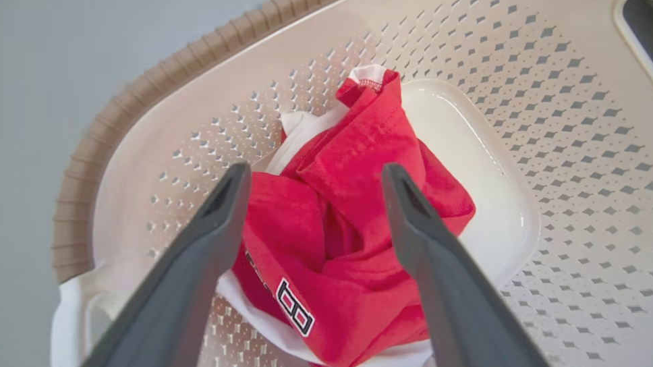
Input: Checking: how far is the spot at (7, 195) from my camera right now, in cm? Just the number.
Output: 23.5
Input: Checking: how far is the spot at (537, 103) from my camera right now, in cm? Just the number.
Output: 23.9
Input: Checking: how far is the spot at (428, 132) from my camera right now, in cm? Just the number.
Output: 29.0
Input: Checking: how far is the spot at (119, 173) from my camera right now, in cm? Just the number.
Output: 11.9
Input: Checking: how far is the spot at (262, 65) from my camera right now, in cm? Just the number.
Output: 14.0
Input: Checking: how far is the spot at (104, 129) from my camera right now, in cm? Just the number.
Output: 10.7
